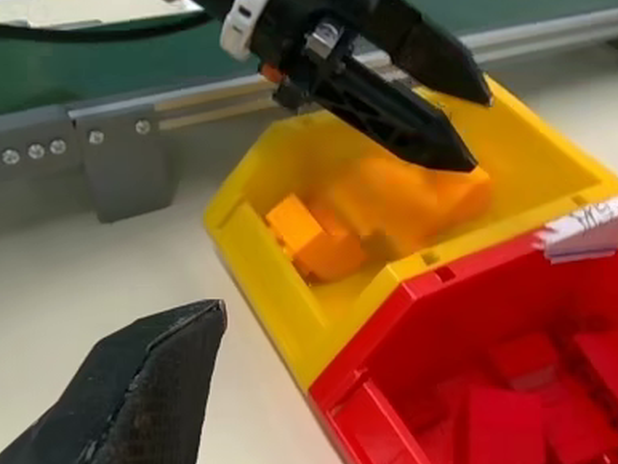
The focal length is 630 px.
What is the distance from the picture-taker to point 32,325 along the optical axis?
31.9 cm

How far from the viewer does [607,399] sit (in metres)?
0.266

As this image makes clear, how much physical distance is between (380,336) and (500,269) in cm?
5.5

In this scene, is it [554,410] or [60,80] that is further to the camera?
[60,80]

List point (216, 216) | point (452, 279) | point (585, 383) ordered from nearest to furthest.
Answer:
1. point (452, 279)
2. point (585, 383)
3. point (216, 216)

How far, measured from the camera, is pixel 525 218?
262 millimetres

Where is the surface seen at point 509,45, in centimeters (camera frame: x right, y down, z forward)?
(14.0, -13.0, 43.2)

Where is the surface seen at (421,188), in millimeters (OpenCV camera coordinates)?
(63, -24, 347)

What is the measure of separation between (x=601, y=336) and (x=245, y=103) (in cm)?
22.5

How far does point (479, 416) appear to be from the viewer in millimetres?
249

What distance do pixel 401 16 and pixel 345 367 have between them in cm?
15.5

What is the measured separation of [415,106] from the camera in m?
0.250

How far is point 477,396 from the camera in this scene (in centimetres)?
25.6

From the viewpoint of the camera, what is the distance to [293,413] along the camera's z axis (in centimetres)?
28.5

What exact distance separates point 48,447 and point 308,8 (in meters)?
0.207

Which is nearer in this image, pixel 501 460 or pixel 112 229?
pixel 501 460

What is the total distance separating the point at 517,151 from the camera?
0.332 meters

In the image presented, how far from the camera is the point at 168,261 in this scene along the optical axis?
352mm

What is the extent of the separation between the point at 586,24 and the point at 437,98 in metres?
0.197

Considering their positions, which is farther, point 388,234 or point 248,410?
point 388,234

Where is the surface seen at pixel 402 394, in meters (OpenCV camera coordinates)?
(0.041, 0.071, 0.271)

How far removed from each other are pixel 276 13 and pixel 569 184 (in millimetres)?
167

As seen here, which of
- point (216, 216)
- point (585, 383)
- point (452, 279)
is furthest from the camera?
point (216, 216)
